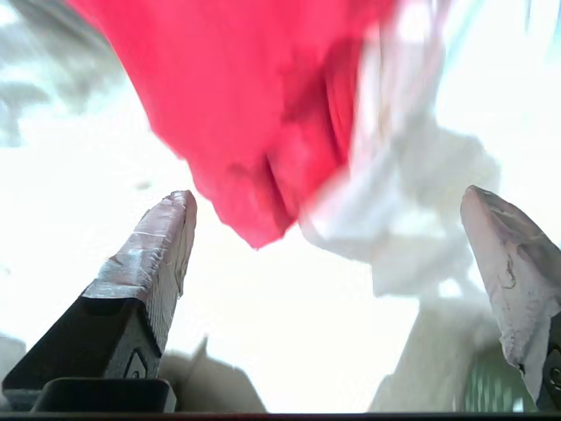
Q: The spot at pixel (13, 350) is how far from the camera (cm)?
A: 63.6 cm
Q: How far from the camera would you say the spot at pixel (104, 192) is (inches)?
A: 24.6 in
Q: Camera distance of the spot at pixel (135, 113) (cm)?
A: 62.3 cm
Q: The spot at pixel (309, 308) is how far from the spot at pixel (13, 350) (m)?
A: 0.497 m
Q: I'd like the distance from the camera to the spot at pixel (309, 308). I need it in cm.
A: 58.0 cm
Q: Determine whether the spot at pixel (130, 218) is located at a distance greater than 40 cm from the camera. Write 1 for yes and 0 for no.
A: 1
